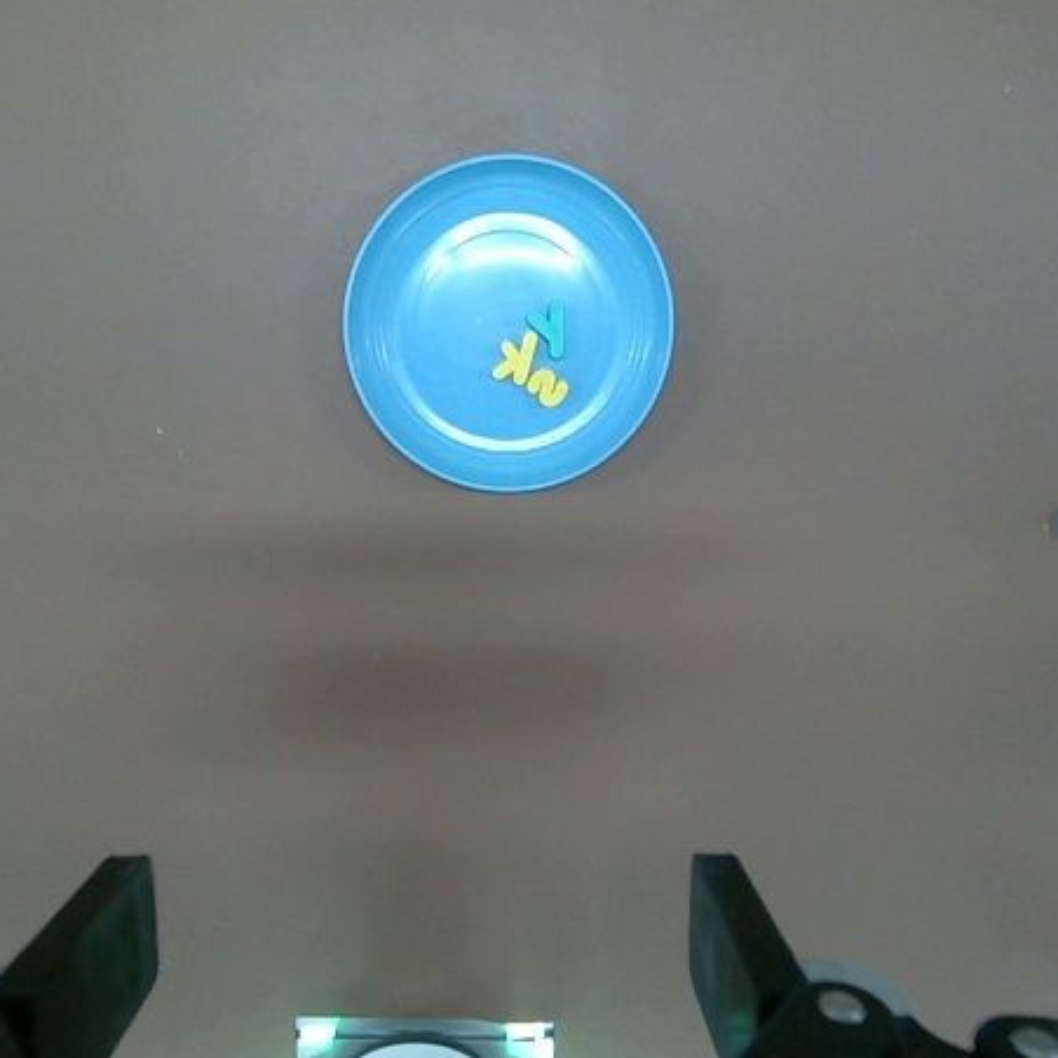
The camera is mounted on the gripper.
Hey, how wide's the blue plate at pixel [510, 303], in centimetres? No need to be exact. 20 cm.
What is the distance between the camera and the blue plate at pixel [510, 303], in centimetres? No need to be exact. 56 cm.
